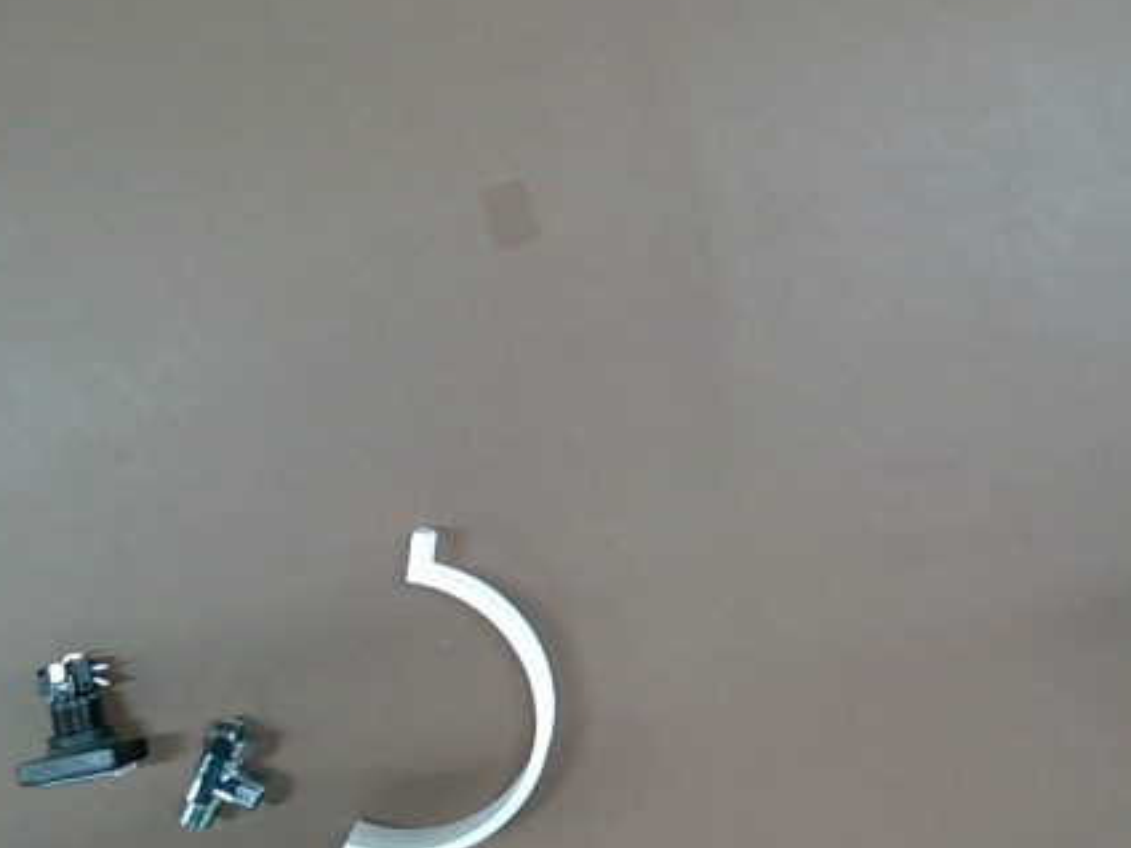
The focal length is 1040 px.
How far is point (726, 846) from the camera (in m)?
0.57
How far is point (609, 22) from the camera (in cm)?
50.5
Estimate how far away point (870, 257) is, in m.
0.53
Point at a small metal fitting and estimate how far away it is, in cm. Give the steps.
Position in the image: (220, 785)
Opposite edges: (198, 768), (264, 791)
Span in pixels = sqrt((264 - 198)^2 + (791 - 768)^2) = 70 px
True span ≈ 3.5 cm
Depth = focal length * true span / span in pixels = 1040 * 3.5 / 70 = 52.0 cm
